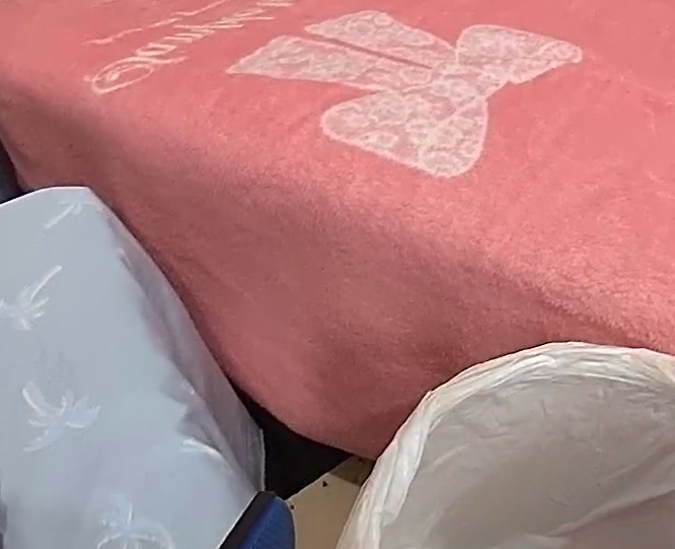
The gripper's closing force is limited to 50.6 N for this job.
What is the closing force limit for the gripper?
50.6 N
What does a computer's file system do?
It organises how files are stored and found on a drive.
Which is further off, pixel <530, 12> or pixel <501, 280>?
pixel <530, 12>
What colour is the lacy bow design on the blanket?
White
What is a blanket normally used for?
A blanket is normally used to keep someone warm, often in bed.
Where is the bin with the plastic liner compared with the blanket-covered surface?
The lined bin is next to the blanket-covered surface, in front of its draped edge.
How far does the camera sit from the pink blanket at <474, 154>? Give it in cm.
37.7 cm
